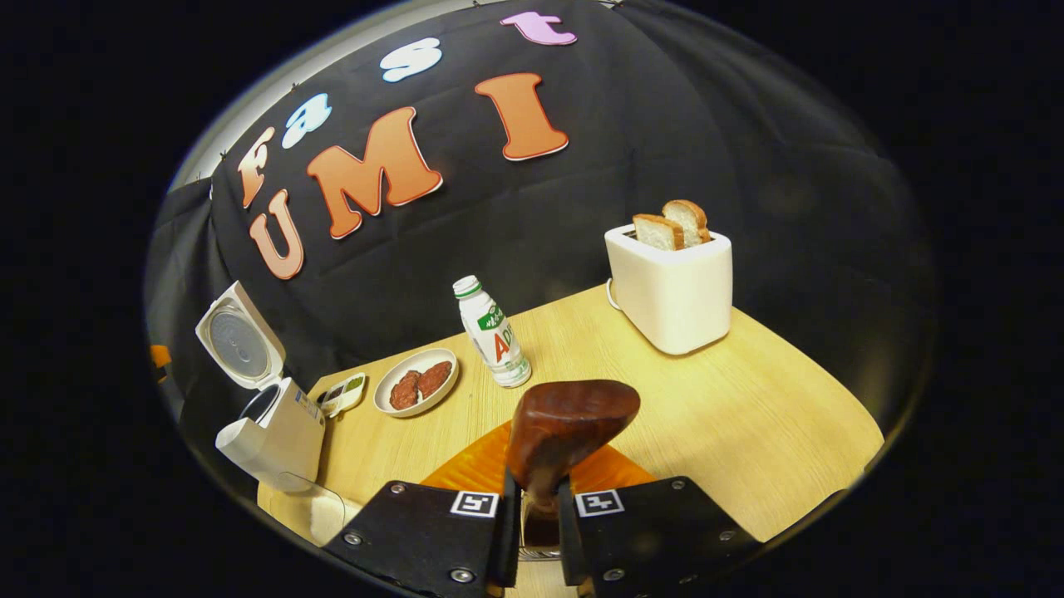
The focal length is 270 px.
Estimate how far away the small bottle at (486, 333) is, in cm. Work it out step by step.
True size: about 5.8 cm
Opposite edges: (472, 341), (508, 322)
Size in the image = sqrt((508 - 472)^2 + (341 - 322)^2) = 41 px
Depth = focal length * true size / size in the image = 270 * 5.8 / 41 = 38.2 cm
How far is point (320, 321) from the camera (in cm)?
70.4
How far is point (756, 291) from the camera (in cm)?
57.6
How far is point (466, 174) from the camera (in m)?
0.543
